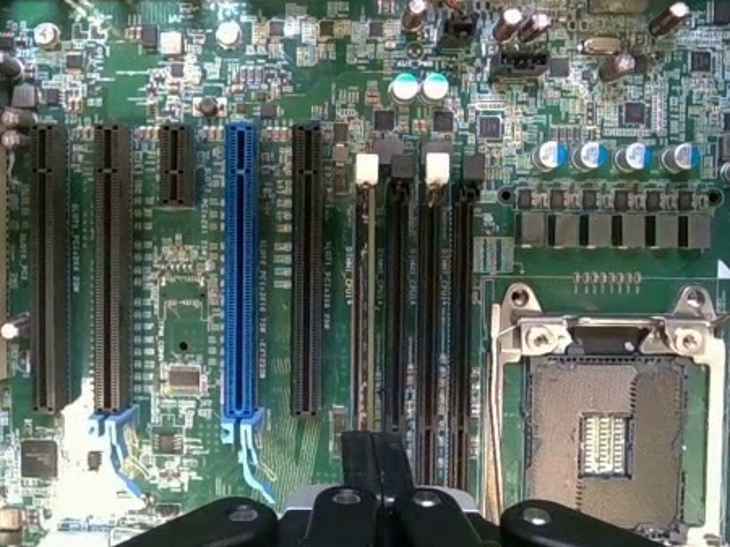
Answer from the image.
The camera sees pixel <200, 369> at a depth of twenty centimetres.
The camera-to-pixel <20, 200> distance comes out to twenty centimetres.
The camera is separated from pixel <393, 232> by twenty centimetres.
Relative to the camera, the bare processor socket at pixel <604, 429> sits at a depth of twenty-one centimetres.
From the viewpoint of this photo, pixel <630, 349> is twenty-one centimetres away.
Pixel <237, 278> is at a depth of twenty centimetres.
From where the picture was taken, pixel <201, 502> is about twenty-one centimetres away.
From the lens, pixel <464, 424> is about twenty-one centimetres away.
